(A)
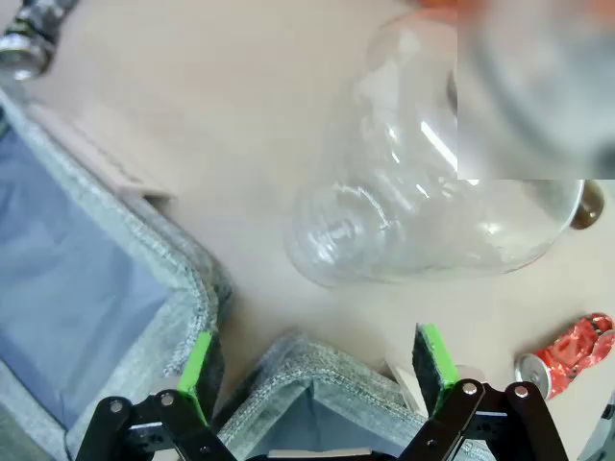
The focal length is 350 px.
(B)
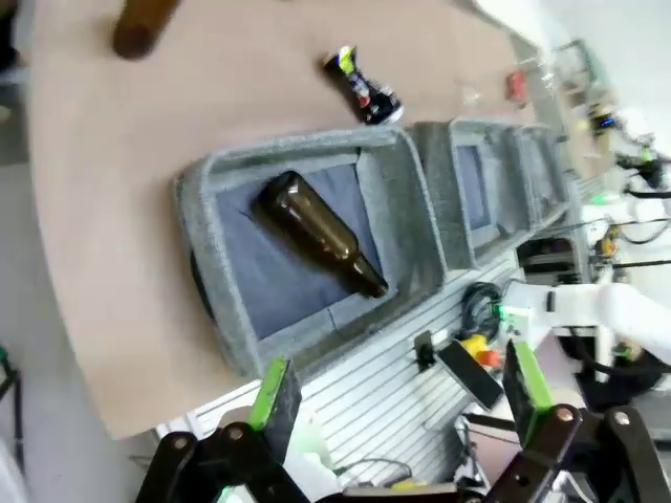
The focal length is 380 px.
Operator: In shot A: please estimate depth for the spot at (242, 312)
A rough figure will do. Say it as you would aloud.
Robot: Twenty-five centimetres.
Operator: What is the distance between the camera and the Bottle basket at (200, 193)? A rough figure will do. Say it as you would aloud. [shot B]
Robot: Twenty-nine centimetres.
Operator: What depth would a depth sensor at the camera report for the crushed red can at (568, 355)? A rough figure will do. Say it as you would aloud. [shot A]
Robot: Twenty-four centimetres.
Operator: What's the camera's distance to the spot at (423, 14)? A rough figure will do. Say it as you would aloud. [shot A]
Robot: Thirty-one centimetres.
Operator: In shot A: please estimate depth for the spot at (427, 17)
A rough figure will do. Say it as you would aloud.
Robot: Thirty-one centimetres.
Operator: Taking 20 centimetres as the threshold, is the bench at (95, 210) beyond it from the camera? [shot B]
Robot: Yes.
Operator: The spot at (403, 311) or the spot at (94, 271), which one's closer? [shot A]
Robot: The spot at (94, 271).
